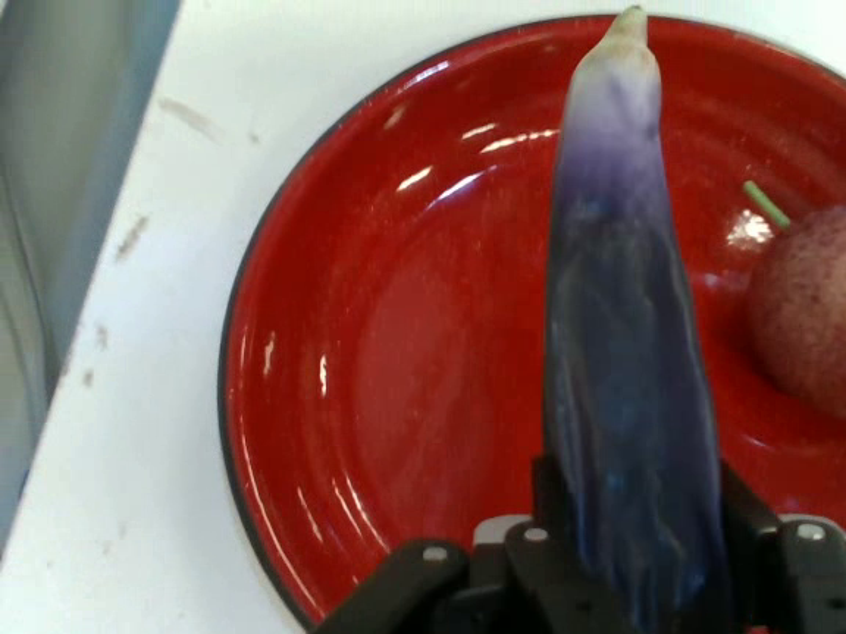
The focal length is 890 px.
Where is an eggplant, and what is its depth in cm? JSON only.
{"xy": [632, 439], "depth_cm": 16.3}
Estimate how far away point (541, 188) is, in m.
0.324
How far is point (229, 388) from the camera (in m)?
0.273
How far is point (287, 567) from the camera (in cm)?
25.7
